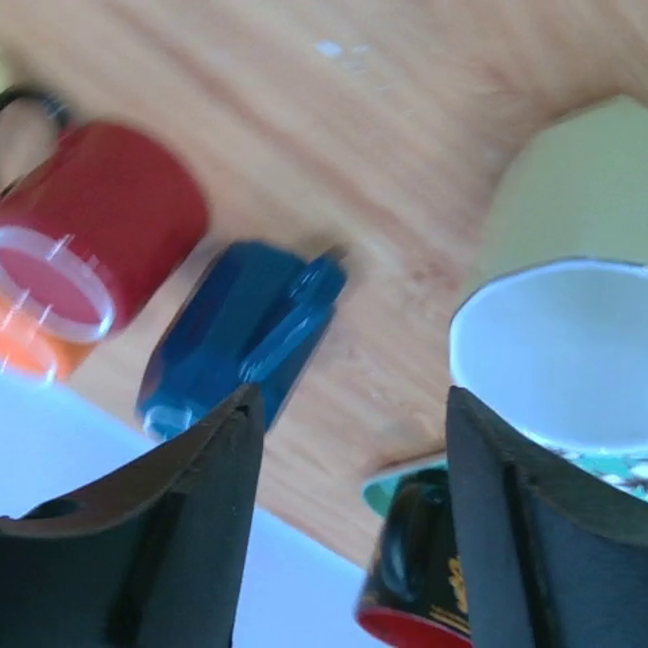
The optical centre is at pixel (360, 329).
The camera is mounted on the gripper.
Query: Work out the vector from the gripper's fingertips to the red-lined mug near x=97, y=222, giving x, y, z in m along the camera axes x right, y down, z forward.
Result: (-0.121, -0.067, 0.121)
